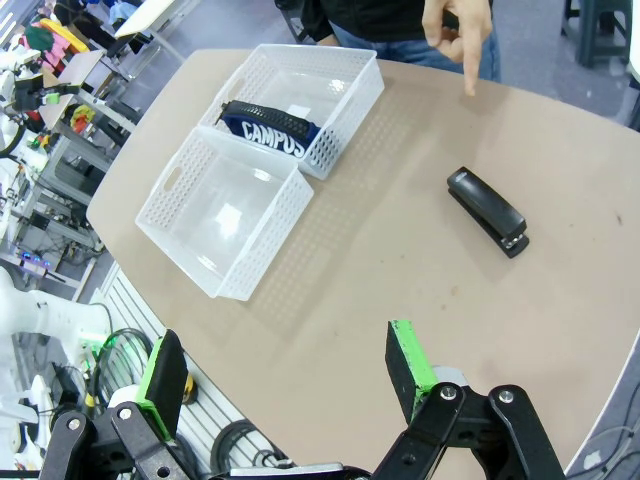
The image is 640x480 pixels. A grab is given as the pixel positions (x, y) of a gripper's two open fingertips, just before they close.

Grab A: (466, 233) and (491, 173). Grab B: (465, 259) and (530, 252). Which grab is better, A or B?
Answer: A

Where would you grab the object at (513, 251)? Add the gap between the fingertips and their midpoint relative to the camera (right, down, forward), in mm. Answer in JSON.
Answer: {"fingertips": [[457, 214], [517, 204]], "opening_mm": 72, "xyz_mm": [191, -43, 385]}

